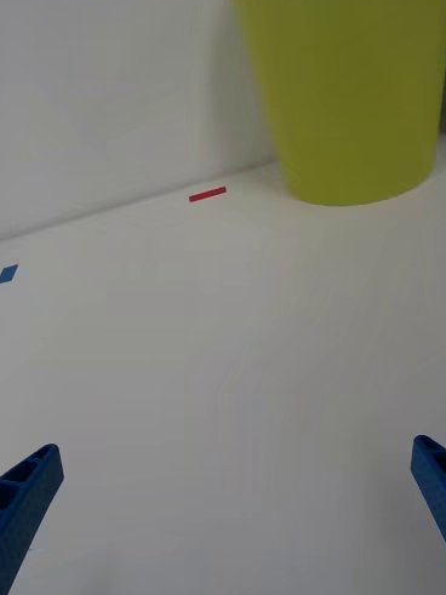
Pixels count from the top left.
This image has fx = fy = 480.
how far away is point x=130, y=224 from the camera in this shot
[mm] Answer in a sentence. The camera depth at point x=130, y=224 is 568 millimeters.
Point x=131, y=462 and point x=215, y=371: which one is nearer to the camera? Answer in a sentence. Out of point x=131, y=462 and point x=215, y=371, closest to the camera is point x=131, y=462.
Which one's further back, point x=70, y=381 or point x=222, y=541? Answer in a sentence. Out of point x=70, y=381 and point x=222, y=541, the one further from the camera is point x=70, y=381.
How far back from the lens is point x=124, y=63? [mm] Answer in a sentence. From the viewpoint of this photo, point x=124, y=63 is 531 millimeters away.
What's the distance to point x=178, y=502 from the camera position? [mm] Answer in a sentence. Along the camera's viewing axis, point x=178, y=502 is 250 millimeters out.
